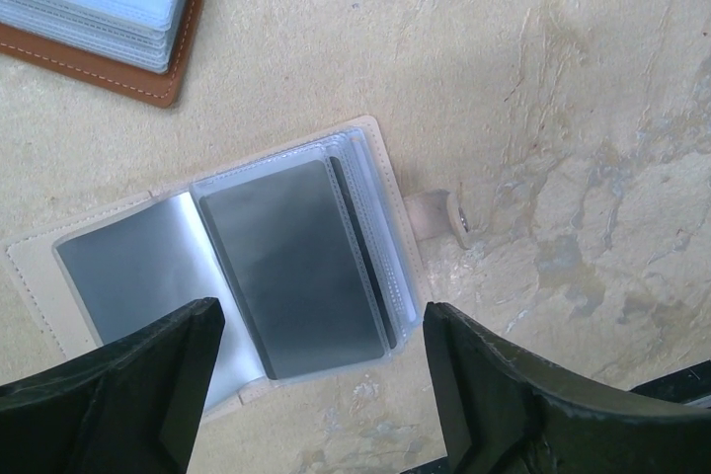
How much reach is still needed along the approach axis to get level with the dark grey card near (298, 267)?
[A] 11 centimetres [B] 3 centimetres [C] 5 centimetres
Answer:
[B]
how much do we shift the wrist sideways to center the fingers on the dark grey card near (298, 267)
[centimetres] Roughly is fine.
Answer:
Left: 1 centimetre
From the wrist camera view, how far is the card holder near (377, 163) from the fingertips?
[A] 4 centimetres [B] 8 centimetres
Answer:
[B]
